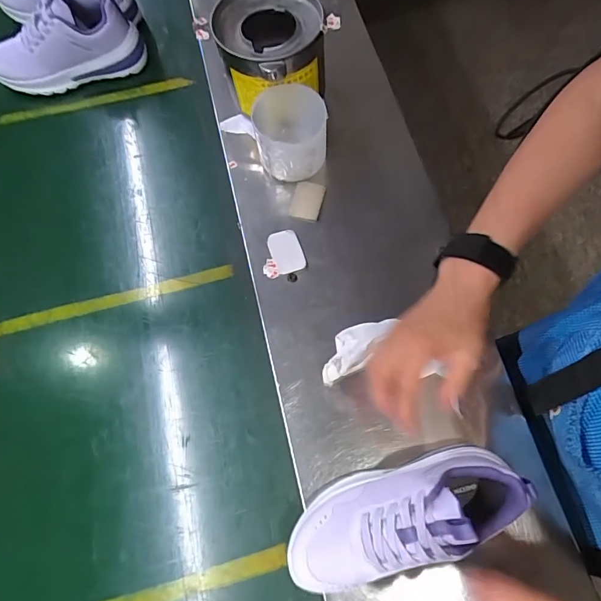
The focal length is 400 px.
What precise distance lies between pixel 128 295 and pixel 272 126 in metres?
0.297

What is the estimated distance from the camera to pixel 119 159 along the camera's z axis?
621 mm

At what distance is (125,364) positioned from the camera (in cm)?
52.4

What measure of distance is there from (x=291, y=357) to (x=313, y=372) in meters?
0.032

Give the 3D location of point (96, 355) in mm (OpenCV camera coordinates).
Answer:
(-256, 69, 530)

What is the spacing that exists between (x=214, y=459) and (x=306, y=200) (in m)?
0.343

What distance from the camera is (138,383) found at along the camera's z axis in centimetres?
51.6

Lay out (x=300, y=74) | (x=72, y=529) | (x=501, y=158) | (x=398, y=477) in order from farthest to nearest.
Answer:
(x=501, y=158)
(x=300, y=74)
(x=72, y=529)
(x=398, y=477)

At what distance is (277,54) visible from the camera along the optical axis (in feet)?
1.629

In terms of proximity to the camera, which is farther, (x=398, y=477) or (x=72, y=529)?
(x=72, y=529)

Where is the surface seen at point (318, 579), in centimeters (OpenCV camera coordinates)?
(1.7, 25.3, 36.4)

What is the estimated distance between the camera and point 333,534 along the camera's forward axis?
37.5cm

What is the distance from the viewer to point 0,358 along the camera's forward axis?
538 mm

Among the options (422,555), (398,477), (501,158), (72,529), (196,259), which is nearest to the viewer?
(422,555)

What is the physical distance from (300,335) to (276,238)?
0.133m

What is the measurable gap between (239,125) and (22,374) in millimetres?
435

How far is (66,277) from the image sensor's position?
56.2 cm

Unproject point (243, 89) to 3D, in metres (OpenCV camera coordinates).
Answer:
(-0.072, -0.274, 0.535)

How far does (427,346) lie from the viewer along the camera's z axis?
12.35 inches

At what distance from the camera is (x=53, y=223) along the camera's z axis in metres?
0.594

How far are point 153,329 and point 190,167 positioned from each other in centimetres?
25.4

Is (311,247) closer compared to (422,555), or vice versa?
(422,555)

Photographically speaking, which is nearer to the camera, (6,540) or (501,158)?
(6,540)
